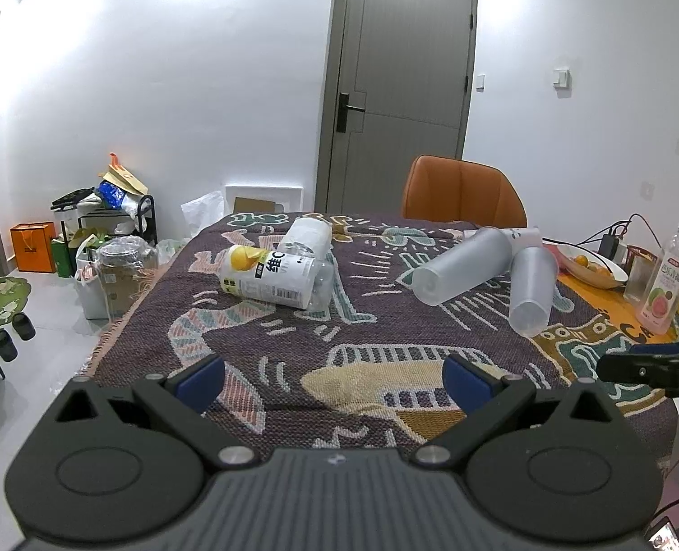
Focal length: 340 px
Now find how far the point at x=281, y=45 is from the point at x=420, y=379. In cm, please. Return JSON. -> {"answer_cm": 183.5}
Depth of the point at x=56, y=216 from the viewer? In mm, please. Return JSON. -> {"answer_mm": 1479}
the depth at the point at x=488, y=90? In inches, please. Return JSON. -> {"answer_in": 59.5}
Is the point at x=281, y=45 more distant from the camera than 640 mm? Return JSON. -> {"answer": true}
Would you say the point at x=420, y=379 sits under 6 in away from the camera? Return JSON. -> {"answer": false}
